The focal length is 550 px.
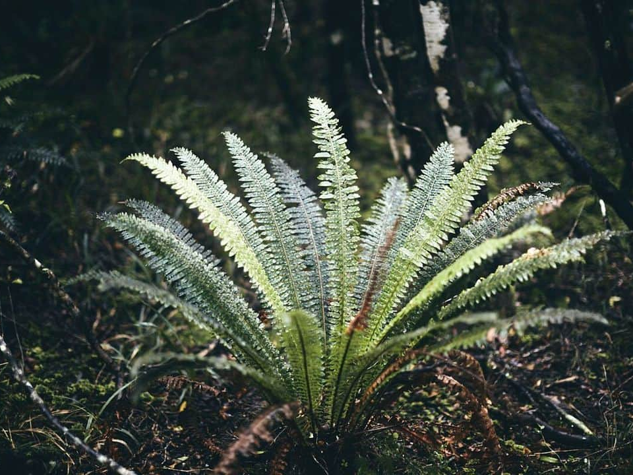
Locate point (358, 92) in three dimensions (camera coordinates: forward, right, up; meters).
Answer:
(4.40, 0.34, 1.16)

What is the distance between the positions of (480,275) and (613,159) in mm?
1661

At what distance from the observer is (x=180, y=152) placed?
1.86 meters

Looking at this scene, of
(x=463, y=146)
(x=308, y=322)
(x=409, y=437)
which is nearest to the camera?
(x=308, y=322)

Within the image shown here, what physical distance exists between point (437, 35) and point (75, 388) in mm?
2056

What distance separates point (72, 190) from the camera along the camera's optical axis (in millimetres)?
3143

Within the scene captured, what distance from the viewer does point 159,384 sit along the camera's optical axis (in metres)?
2.24

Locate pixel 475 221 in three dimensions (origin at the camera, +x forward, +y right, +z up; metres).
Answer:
(1.83, 0.53, 0.05)

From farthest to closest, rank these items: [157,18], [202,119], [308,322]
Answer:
[157,18], [202,119], [308,322]

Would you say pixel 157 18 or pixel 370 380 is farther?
pixel 157 18

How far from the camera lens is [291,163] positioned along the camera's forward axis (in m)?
3.60

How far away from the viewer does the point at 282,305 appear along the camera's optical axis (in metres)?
1.79

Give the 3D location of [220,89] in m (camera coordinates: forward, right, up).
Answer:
(4.35, -0.76, 1.17)

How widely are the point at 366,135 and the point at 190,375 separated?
9.12 feet

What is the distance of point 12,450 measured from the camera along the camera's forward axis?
1.75 metres

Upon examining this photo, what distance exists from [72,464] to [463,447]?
4.30 ft

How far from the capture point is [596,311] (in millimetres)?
2523

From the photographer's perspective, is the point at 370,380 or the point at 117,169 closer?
the point at 370,380

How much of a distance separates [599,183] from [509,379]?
89cm

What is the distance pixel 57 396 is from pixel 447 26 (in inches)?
85.0

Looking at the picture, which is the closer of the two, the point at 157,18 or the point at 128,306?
the point at 128,306

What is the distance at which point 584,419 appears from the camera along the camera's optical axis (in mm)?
2075

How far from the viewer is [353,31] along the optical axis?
3.70 meters
